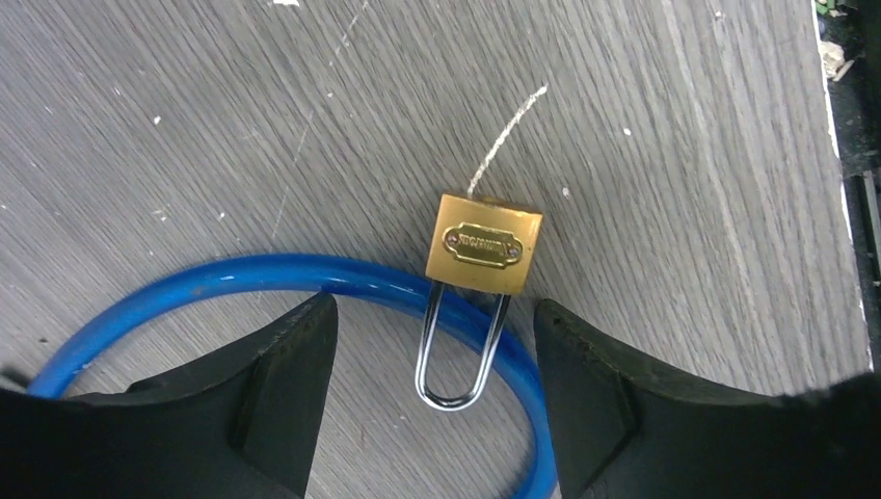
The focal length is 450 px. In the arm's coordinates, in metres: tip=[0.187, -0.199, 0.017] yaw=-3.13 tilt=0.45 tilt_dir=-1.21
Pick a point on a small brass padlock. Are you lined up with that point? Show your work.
Small brass padlock: pixel (484, 239)
Going straight down, the gripper lands at: (432, 306)
Gap right in the image ≈ 0.016 m
Gap up in the image ≈ 0.030 m
Image right, in the arm's axes = (cos(yaw), sin(yaw)) = (cos(-3.13), sin(-3.13)) = (-1.000, -0.012)
Image up, in the arm's axes = (-sin(yaw), cos(yaw)) = (0.012, -1.000)
Move = gap right · image right + gap up · image up = 0.016 · (-1.000, -0.012) + 0.030 · (0.012, -1.000) = (-0.016, -0.030) m
New position = tip + move = (0.187, -0.199) + (-0.016, -0.030) = (0.171, -0.229) m
Length of the move = √((-0.016)² + (-0.030)²) = 0.034 m
Lined up (within 0.02 m)? 0.034 ≥ 0.02, so no
